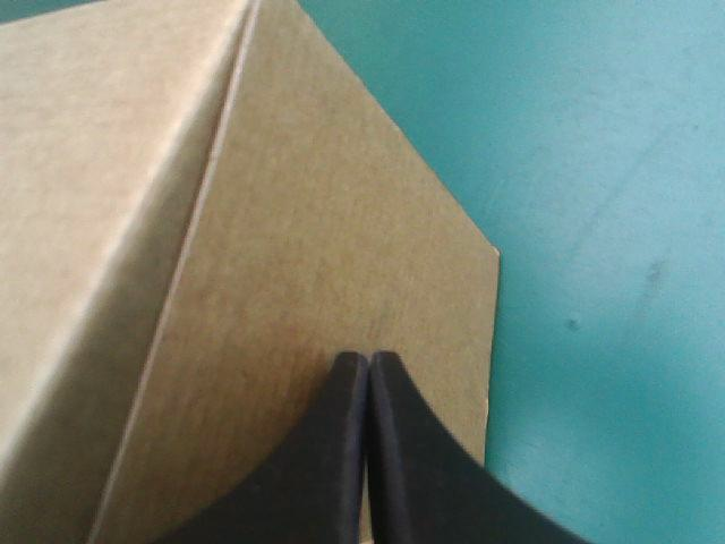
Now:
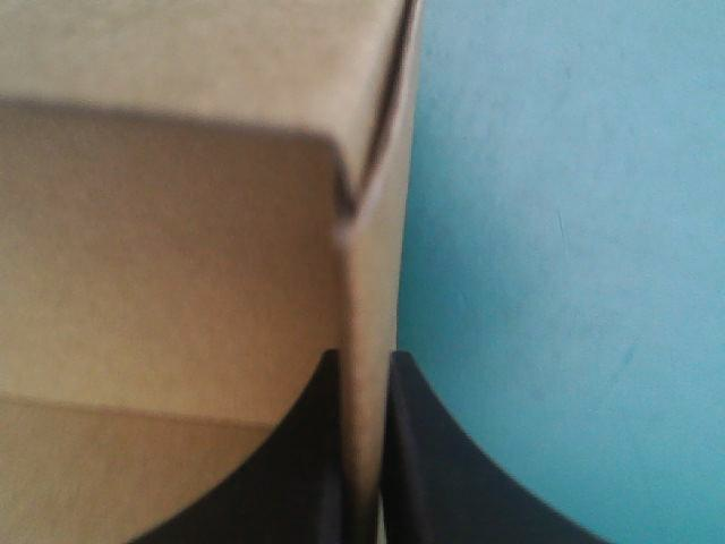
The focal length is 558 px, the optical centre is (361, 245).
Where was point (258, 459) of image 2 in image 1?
on the gripper
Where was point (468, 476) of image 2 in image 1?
on the gripper
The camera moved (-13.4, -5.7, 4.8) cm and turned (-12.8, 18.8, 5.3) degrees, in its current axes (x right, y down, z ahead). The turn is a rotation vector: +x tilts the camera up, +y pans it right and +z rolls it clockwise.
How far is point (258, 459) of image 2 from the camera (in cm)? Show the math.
In image 1: it moves with the camera, so can't triangulate
Depth by eye ≈ 7.8 cm
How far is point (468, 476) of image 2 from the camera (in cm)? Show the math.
In image 1: it moves with the camera, so can't triangulate
Depth by eye ≈ 7.5 cm
